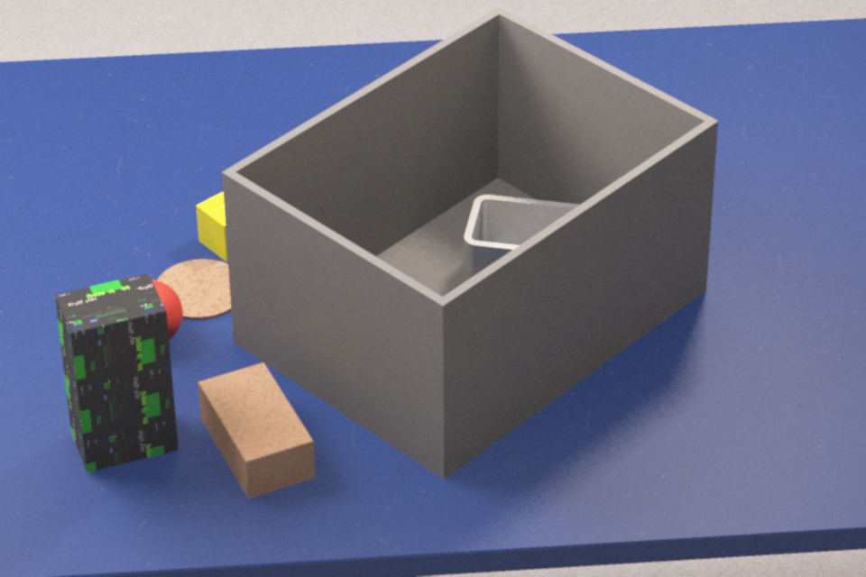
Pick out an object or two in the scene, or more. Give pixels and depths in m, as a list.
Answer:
- box [117, 371]: 2.699 m

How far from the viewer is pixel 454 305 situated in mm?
2627

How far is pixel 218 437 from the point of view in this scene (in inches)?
109.31

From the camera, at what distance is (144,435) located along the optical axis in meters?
2.761

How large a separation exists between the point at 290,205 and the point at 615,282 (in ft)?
1.110

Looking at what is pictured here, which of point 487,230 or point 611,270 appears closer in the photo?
point 611,270

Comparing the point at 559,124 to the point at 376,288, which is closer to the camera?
the point at 376,288

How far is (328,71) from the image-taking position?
329.1 centimetres

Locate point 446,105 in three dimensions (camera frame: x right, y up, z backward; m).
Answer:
(0.015, 0.193, -2.992)

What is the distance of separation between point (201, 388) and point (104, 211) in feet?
1.235

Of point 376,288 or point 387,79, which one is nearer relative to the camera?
point 376,288

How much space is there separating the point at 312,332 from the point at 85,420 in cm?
24.3

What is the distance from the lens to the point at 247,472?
271.2cm

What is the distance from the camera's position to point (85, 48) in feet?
16.104

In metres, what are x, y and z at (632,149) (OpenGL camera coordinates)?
(0.207, 0.145, -2.937)

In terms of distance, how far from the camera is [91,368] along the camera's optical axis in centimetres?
268.5

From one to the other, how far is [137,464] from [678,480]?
0.529 m

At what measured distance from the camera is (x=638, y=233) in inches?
110.94
